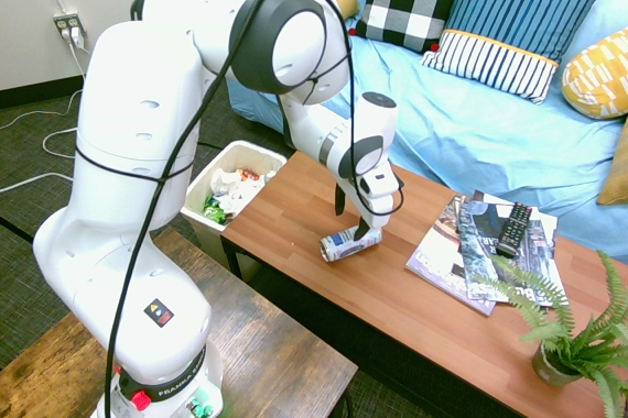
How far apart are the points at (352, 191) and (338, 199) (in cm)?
8.9
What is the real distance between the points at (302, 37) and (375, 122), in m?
0.41
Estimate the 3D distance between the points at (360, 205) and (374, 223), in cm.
5.5
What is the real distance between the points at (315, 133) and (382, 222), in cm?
24.4
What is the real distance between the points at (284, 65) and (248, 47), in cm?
3.6
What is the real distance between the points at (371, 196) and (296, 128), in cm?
19.7
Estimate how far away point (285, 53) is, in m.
0.40
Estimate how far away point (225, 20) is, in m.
0.40
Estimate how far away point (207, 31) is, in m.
0.42
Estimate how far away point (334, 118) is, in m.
0.80
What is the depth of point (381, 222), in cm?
88.8
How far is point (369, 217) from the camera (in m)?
0.90
